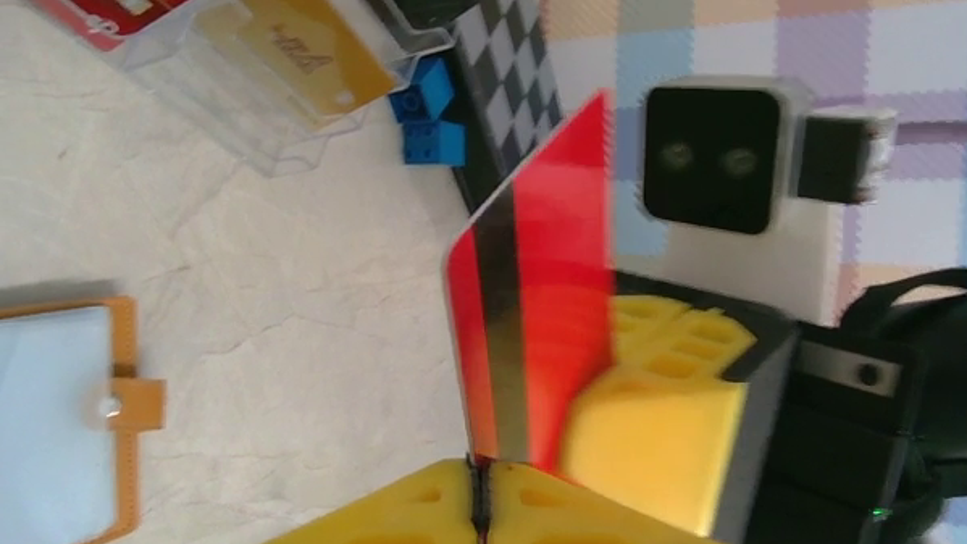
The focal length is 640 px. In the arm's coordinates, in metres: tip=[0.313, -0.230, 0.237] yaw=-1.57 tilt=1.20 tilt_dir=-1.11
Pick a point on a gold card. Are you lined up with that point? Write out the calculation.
Gold card: pixel (304, 37)
Where the gripper would land if lowered vertically: left of the picture
Offset right in the picture ≈ 0.151 m
Offset up in the picture ≈ 0.132 m
Picture right, in the arm's axes = (cos(yaw), sin(yaw)) = (cos(-1.57), sin(-1.57)) = (0.001, -1.000)
Picture up, in the arm's axes = (-sin(yaw), cos(yaw)) = (1.000, 0.001)
Move = offset right · picture right + offset up · picture up = 0.151 · (0.001, -1.000) + 0.132 · (1.000, 0.001) = (0.132, -0.151) m
Goal = tip + move = (0.313, -0.230) + (0.132, -0.151) = (0.445, -0.381) m
Distance to move = √(0.132² + (-0.151)²) = 0.201 m
Lined up (within 0.02 m)? 0.201 ≥ 0.02, so no
